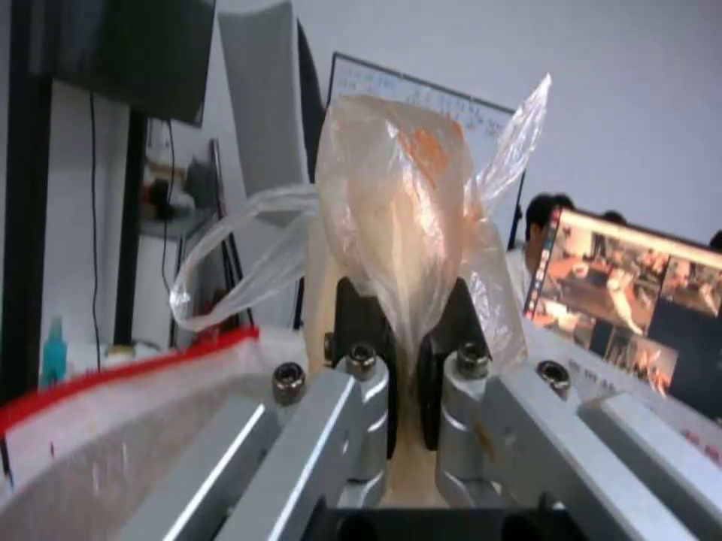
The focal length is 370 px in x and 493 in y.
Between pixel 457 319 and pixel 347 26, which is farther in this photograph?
pixel 347 26

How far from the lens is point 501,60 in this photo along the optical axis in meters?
2.75

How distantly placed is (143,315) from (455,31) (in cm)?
246.6

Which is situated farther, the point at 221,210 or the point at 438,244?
the point at 221,210

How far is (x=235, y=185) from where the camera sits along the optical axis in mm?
2621

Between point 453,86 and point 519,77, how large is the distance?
1.722ft

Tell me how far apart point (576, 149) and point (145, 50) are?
3.04 m

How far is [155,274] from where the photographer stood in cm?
157.5

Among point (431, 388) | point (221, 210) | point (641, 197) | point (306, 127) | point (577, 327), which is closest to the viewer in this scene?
point (431, 388)

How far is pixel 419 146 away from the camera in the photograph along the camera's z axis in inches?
5.08

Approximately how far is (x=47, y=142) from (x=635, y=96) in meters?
3.61

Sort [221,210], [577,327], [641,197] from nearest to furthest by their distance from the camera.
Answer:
[577,327]
[221,210]
[641,197]

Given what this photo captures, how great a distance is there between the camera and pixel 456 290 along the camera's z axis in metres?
0.12

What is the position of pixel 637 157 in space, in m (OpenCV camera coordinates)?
(2.240, -0.678, 2.950)

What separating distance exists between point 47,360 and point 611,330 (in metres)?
1.46

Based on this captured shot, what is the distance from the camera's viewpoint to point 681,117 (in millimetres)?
2909

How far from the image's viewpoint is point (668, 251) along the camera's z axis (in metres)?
1.02

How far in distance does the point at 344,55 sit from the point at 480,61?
3.446 feet

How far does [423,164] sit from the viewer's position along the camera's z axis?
12.7 cm

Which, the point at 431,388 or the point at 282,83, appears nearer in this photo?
the point at 431,388

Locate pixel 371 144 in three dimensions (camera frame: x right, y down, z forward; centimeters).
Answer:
(0.3, -3.3, 12.9)

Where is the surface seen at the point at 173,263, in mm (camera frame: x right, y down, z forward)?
(-863, -17, 1660)

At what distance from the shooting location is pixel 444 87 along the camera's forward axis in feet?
8.92
